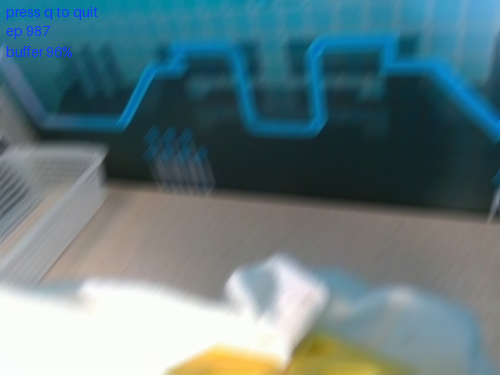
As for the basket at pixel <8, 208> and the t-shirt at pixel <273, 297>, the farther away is the basket.
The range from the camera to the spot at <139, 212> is 80.8 cm.
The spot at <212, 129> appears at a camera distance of 71.0 cm.
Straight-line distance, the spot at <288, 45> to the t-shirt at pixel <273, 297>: 52.8 cm.
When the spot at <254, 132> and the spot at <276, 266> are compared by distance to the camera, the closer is the spot at <276, 266>.
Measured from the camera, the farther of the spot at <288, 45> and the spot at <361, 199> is the spot at <361, 199>.
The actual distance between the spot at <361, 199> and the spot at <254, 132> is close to 21.4 cm.
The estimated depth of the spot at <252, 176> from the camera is 74.6 cm.
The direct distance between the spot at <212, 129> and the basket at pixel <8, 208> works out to 48.9 cm.
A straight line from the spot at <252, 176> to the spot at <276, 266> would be 65.6 cm long.
